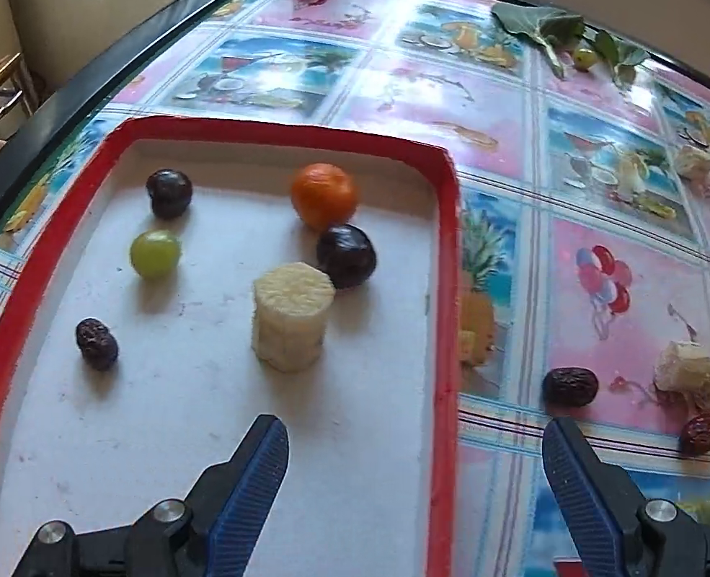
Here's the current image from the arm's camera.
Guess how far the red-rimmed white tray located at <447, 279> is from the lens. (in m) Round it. 0.19
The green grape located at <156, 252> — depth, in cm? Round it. 19
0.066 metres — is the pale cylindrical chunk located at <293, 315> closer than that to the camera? no
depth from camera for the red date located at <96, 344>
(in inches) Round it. 7
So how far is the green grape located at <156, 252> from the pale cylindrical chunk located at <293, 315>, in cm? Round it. 8
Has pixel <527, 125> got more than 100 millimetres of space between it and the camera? yes
